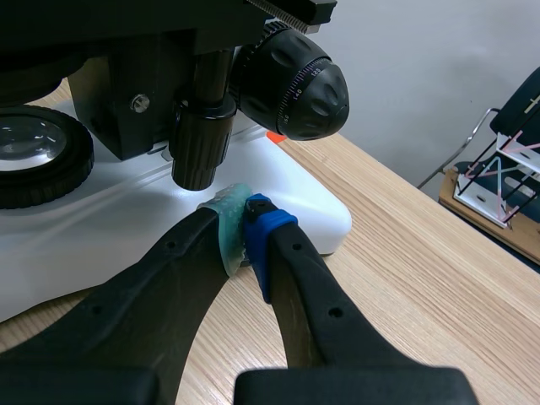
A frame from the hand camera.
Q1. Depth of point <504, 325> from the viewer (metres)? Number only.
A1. 0.283

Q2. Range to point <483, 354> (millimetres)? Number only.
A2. 256

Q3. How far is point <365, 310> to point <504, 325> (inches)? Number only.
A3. 5.3

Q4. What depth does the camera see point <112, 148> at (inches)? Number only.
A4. 7.2

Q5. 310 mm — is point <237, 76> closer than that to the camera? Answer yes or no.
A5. yes

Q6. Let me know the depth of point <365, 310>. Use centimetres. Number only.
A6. 25.3

